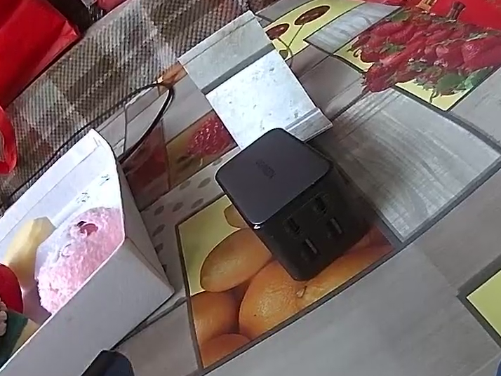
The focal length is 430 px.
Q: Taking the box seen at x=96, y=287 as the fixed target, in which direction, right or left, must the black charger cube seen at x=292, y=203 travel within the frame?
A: left
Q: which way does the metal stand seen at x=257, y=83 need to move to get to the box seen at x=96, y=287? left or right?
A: left
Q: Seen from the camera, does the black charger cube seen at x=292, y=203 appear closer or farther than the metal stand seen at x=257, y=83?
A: closer
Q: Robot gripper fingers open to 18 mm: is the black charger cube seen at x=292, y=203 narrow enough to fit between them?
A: no
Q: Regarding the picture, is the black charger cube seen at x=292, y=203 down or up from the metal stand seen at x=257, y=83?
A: down
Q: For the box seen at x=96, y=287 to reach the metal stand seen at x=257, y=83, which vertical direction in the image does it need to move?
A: up
